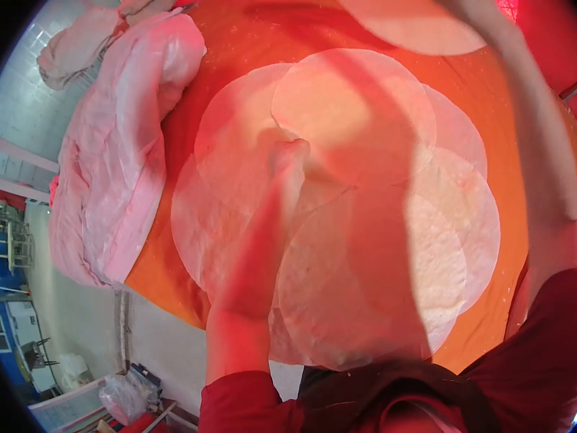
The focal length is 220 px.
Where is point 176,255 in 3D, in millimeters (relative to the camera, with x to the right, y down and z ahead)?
(-234, 80, 418)

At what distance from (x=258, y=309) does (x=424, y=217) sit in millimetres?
340

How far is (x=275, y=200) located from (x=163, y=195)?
0.314 meters

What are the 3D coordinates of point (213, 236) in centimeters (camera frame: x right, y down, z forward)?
(-14.7, 4.0, 41.5)

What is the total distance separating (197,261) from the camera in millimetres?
411

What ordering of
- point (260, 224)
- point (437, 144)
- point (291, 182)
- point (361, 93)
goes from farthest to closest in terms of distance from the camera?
point (361, 93), point (437, 144), point (291, 182), point (260, 224)

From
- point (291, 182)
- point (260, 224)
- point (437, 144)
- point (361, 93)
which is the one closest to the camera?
point (260, 224)

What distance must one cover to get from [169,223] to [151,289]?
159 mm

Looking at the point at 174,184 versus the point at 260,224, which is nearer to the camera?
the point at 260,224

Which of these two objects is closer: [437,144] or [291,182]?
[291,182]

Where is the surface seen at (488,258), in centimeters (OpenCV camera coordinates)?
(43.3, 9.3, 33.1)

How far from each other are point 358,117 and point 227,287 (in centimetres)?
39.7

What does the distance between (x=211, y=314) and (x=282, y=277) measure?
18.5 cm

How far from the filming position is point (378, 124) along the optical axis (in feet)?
1.330

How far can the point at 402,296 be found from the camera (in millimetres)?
355

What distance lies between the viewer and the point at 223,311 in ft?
0.716

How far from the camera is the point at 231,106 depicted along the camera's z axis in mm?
456

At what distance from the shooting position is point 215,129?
45.2cm

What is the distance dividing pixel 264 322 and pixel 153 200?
14.19 inches

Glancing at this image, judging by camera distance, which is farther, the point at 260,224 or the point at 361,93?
the point at 361,93

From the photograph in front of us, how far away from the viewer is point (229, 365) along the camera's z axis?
0.168 metres

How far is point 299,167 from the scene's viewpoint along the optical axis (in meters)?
0.310

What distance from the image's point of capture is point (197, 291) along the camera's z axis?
39.7 cm
